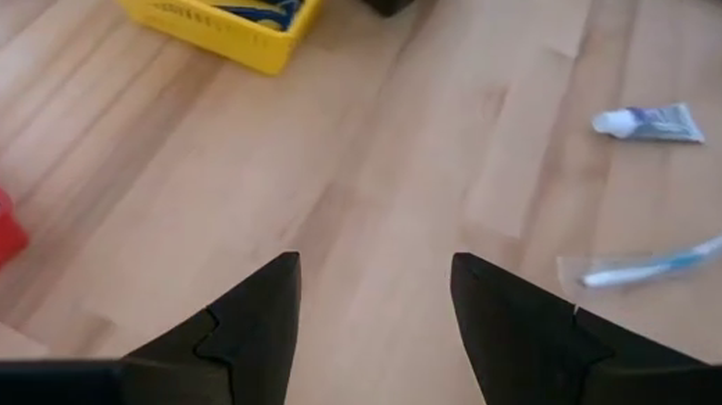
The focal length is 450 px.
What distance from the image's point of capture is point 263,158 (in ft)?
0.993

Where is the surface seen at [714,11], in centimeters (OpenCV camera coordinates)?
(34.5, -18.7, 45.2)

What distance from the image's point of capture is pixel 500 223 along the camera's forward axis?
1.024ft

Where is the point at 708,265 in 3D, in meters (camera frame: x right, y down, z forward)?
(0.243, 0.044, 0.326)

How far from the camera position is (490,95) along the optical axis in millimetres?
360

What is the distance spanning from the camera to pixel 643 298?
30.6 cm

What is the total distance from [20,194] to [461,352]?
0.286 meters

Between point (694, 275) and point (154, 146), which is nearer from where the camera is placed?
point (154, 146)

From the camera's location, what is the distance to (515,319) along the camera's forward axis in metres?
0.077

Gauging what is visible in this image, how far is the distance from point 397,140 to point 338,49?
0.093 m

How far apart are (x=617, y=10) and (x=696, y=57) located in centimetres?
8.1

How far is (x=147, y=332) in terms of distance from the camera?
245 mm

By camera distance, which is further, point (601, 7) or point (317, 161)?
point (601, 7)

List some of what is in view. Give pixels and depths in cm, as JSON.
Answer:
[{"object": "tube", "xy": [649, 121], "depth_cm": 35.0}]

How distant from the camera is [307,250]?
281 mm

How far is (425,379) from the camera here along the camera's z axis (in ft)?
0.856

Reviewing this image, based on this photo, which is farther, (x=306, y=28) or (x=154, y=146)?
(x=306, y=28)

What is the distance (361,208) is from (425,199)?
1.79 inches
